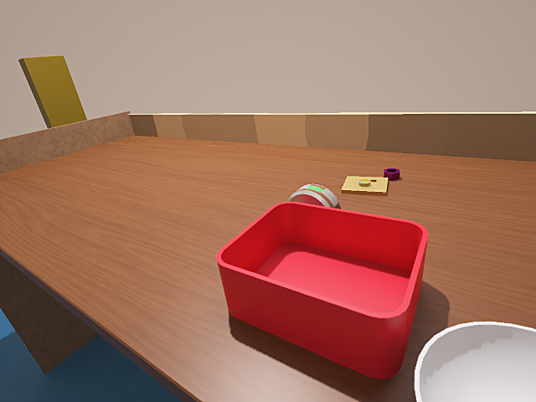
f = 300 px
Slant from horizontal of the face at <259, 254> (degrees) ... 90°
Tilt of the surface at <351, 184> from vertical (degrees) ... 90°
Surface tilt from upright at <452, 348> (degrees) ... 31°
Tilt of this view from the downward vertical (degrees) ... 65°
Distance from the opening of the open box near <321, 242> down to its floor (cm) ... 7 centimetres
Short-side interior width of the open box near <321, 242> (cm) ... 16 centimetres
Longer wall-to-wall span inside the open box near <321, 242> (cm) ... 19 centimetres
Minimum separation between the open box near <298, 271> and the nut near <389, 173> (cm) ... 29 centimetres
